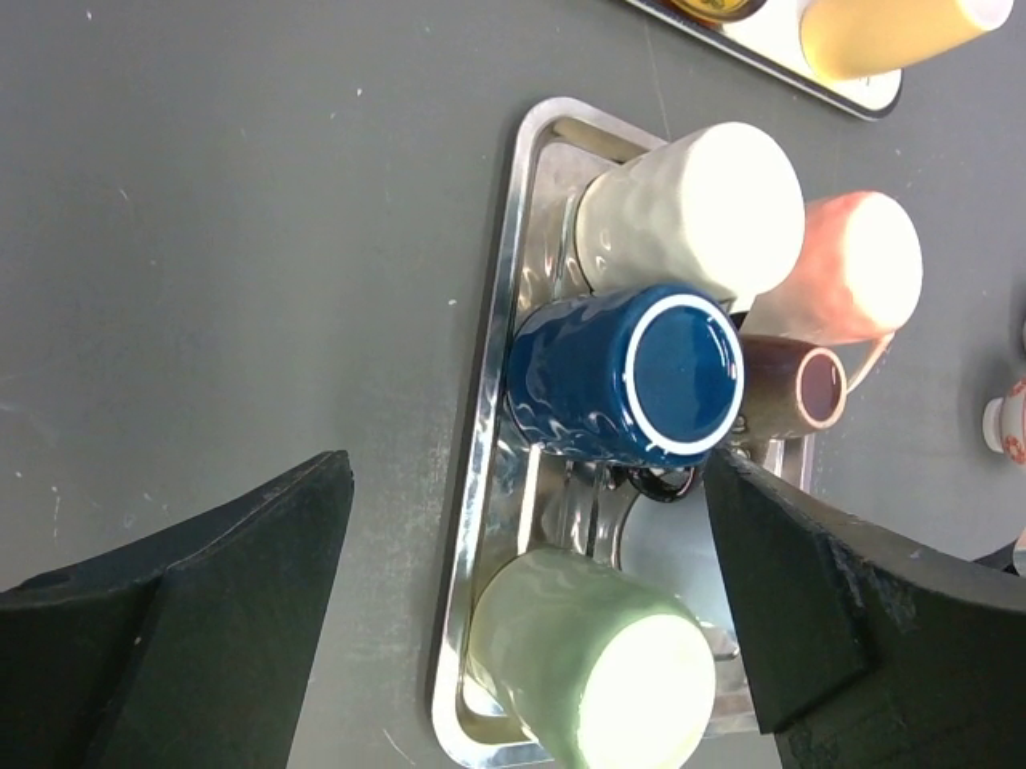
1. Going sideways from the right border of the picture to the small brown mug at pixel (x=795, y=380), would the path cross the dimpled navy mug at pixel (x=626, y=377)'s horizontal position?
no
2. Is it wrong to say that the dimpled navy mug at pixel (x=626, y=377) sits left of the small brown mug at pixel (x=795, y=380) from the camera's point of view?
no
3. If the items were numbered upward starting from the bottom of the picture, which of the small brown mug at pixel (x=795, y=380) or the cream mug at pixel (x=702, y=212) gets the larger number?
the cream mug
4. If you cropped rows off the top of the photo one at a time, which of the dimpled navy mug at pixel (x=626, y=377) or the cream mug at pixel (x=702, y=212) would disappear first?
the cream mug
